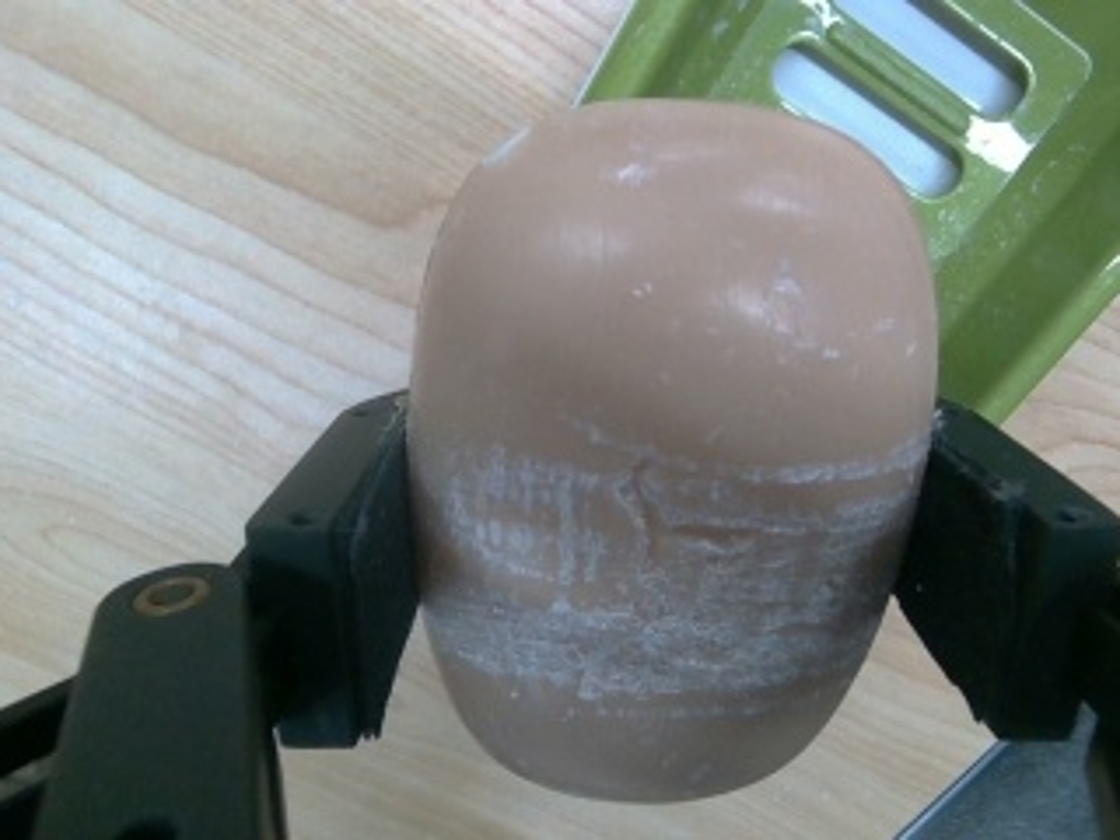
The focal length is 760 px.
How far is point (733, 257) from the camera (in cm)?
6.4
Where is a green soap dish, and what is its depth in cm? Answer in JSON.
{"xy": [1065, 113], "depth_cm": 14.0}
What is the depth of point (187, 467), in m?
0.19
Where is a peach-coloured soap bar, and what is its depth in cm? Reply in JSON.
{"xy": [673, 397], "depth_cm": 6.6}
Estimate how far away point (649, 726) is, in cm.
8.0
